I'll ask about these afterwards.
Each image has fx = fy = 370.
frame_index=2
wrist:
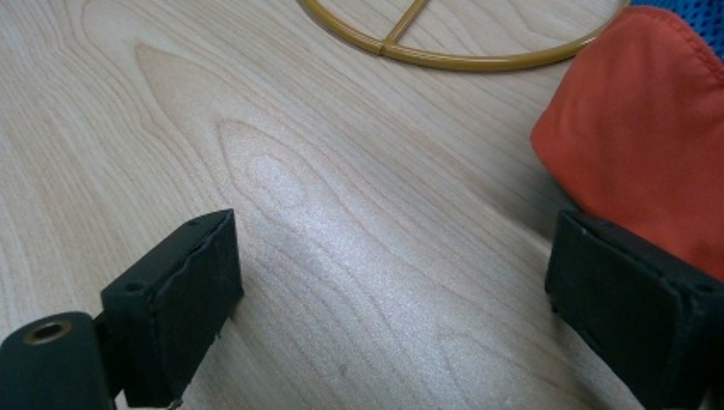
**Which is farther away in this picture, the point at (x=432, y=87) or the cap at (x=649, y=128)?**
the point at (x=432, y=87)

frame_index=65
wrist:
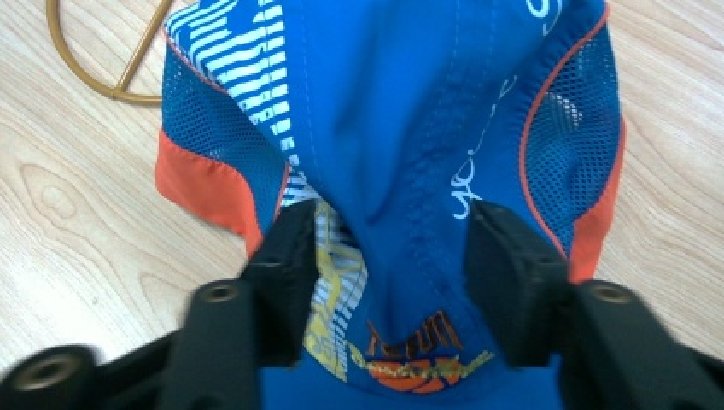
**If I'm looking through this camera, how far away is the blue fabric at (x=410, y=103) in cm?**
9.4 centimetres

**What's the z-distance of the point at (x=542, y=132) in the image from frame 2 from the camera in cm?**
9.3 centimetres

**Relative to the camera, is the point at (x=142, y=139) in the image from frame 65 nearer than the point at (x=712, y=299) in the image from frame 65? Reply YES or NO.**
NO

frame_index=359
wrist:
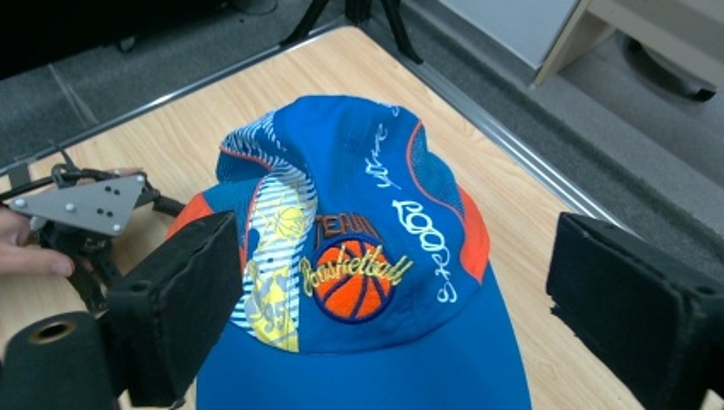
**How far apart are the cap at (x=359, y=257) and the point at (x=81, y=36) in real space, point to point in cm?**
157.6 centimetres

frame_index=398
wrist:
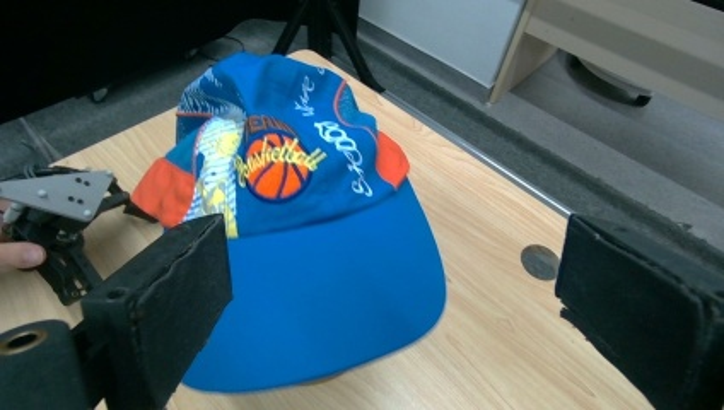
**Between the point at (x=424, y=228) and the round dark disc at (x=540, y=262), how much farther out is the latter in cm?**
24.4 centimetres

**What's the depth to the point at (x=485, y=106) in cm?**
155.2 centimetres

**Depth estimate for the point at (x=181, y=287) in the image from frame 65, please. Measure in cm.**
18.7 centimetres

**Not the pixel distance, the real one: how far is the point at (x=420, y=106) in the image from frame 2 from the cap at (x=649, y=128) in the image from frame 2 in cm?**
6.7 centimetres

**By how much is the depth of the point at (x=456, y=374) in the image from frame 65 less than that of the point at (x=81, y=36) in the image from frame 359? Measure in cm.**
112.9 centimetres

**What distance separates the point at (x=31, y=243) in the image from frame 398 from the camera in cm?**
33.0 centimetres

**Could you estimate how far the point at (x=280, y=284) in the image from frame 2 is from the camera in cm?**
10.0 centimetres

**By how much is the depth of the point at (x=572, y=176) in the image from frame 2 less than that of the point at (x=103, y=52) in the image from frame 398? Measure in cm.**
126.5 centimetres

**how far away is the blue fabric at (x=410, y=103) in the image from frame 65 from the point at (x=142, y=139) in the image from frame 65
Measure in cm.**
17.4 centimetres

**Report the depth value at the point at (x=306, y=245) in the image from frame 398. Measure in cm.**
17.4 centimetres

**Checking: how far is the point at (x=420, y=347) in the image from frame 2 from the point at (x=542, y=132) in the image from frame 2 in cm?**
6.2 centimetres

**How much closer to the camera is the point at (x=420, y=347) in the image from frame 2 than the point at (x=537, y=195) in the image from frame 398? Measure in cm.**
118.2 centimetres

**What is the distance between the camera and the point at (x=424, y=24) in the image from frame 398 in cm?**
155.9 centimetres

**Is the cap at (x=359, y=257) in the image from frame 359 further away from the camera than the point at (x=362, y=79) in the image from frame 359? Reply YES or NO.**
NO

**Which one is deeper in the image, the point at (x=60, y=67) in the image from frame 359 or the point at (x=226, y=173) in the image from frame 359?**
the point at (x=60, y=67) in the image from frame 359

